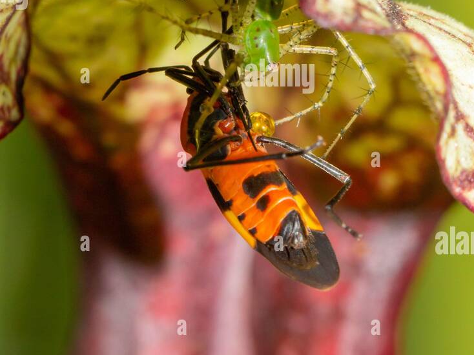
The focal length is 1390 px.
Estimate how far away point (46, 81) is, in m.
0.08
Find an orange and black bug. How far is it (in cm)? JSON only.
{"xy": [251, 169], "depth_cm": 7.3}
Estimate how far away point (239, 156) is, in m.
0.07
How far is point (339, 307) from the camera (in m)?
0.09
